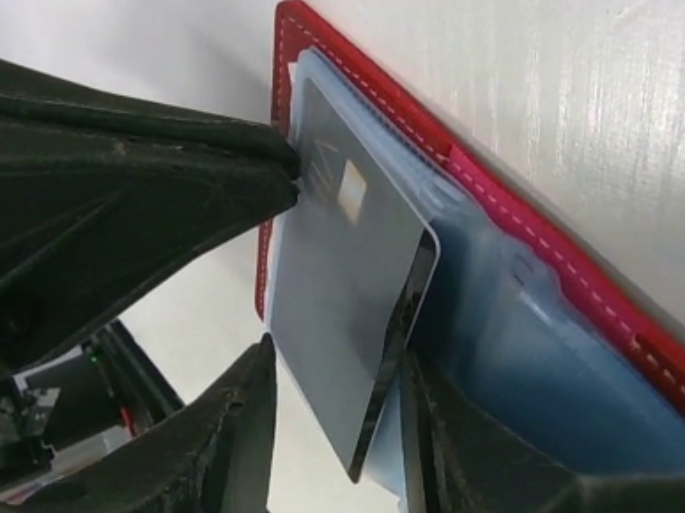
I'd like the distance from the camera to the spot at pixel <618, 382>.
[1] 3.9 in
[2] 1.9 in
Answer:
1
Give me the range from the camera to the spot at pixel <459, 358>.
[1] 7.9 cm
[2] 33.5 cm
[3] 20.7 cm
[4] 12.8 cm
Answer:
4
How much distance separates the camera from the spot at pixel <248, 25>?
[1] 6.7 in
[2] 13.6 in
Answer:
1
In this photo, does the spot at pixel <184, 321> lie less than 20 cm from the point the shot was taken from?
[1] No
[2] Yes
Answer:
1
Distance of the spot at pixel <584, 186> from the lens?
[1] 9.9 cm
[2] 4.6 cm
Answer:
1
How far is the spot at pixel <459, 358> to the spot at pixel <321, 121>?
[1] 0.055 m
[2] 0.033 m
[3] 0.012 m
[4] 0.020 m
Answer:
1
